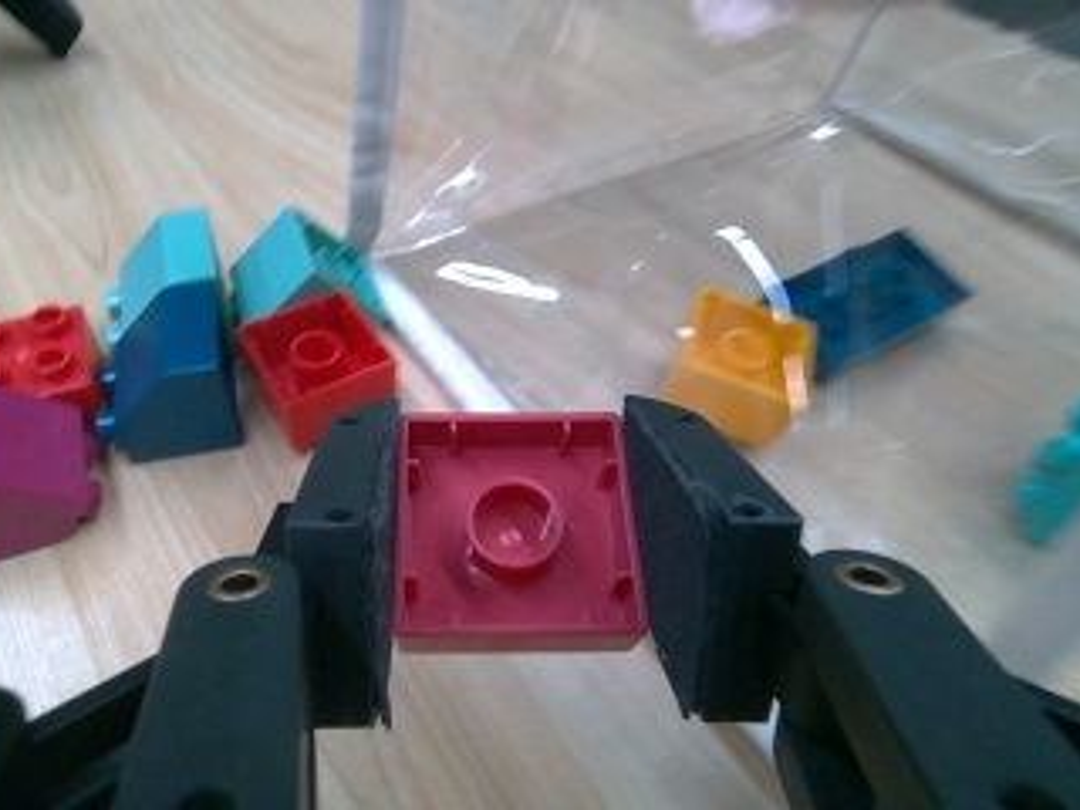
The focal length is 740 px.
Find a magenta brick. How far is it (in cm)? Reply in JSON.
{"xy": [1, 491], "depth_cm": 15.5}
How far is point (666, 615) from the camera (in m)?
0.08
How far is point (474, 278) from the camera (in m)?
0.24
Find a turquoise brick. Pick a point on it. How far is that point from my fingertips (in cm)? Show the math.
Where the fingertips would meet: at (509, 448), depth: about 11.2 cm
Turquoise brick: at (295, 264), depth: about 20.1 cm
Ahead = object depth - fingertip depth = 20.1 - 11.2 = 8.9 cm
Right of the fingertips: about -5.2 cm
Down from the fingertips: about -4.5 cm
Distance = sqrt(ahead^2 + right^2 + down^2) = sqrt(8.9^2 + (-5.2)^2 + (-4.5)^2) = 11.2 cm
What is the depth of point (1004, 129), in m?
0.32
